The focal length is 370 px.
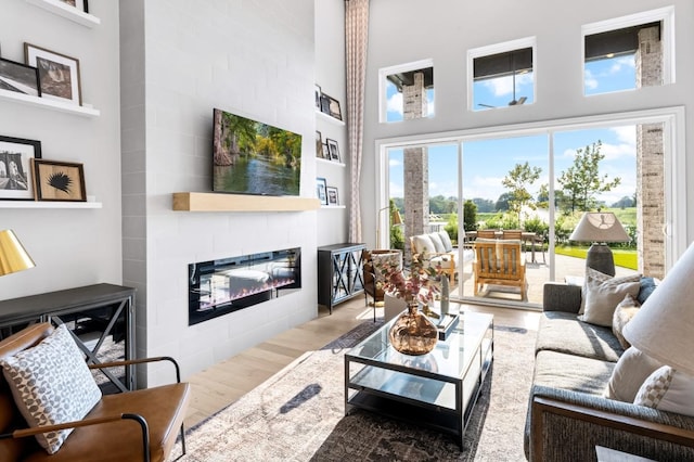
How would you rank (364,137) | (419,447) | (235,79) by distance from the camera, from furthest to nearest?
(364,137)
(235,79)
(419,447)

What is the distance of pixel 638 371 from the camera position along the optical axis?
150cm

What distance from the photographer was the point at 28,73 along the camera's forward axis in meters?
2.19

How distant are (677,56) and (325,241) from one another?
15.0 feet

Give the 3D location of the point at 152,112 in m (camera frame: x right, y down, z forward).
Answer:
(-1.38, -0.84, 2.63)

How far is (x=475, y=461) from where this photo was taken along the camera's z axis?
75.8 inches

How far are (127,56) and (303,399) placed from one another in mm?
2715

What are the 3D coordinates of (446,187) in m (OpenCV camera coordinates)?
(1.41, -0.63, 5.29)

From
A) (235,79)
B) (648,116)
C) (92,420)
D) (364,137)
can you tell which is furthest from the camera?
(364,137)

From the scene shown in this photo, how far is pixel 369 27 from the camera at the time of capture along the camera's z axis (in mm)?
5680

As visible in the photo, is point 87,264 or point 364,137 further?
point 364,137

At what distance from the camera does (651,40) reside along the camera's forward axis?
169 inches

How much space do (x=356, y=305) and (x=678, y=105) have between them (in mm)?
4354

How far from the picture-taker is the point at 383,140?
5.62 m

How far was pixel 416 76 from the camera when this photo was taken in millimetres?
5504

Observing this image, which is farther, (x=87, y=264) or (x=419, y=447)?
(x=87, y=264)

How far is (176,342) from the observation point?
2.81 meters

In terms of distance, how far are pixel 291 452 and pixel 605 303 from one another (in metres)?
2.40

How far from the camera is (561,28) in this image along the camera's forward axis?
14.8ft

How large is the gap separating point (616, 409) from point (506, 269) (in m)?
3.69

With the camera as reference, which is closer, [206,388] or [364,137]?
[206,388]

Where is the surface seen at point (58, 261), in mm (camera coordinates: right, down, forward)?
(-1850, 198, 2373)

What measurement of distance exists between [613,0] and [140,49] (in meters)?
5.03
